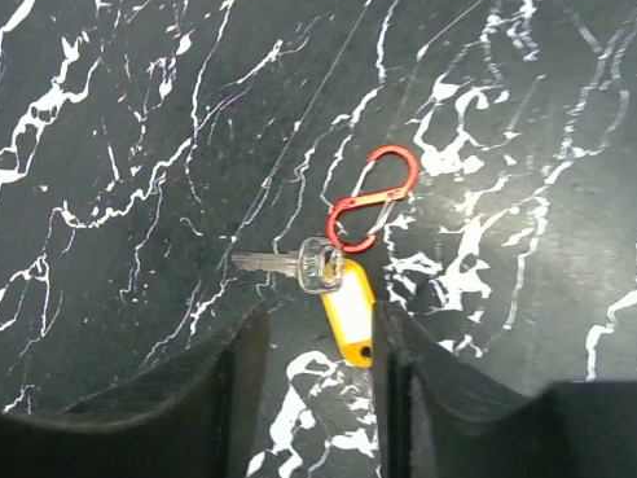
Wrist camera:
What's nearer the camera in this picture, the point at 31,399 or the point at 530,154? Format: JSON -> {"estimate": "point at 530,154"}
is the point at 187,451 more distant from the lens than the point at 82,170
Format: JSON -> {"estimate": false}
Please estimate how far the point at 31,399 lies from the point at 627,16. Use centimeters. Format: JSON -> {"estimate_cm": 32.7}
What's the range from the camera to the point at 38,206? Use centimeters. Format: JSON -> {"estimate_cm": 26.5}
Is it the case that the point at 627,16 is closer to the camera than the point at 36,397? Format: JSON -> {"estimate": true}
